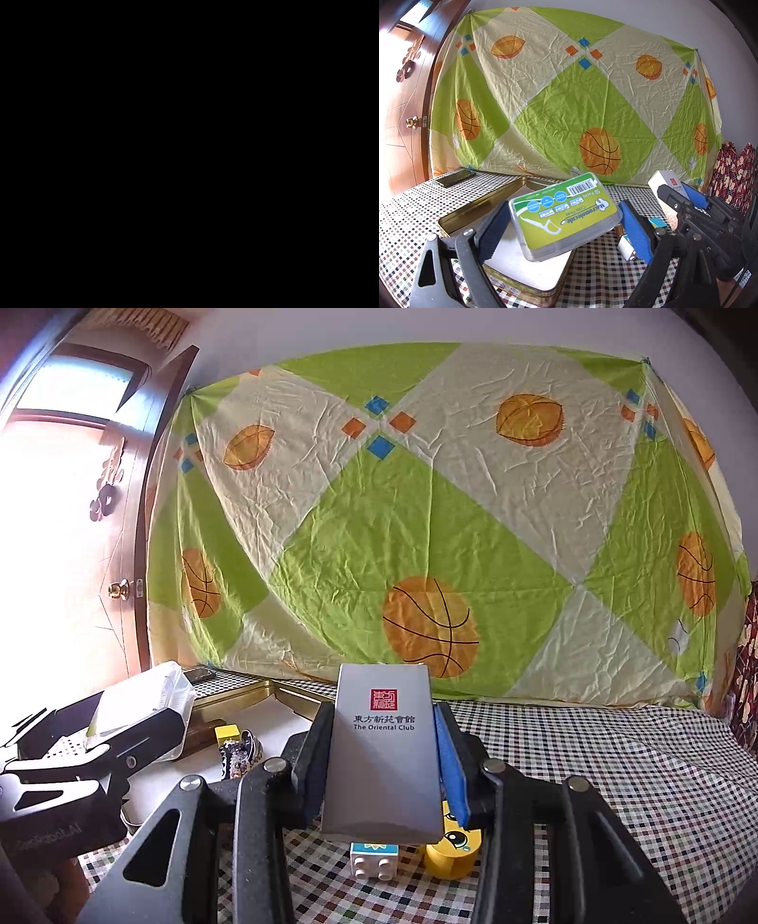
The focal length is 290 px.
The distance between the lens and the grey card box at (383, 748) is 10.1 centimeters.
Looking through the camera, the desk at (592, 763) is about 26.1 centimeters away.
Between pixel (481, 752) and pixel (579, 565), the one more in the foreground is pixel (481, 752).
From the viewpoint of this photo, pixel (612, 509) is 33.9 centimeters away.
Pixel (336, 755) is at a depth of 9.9 centimeters.
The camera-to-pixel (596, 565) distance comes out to 36.3 centimeters.
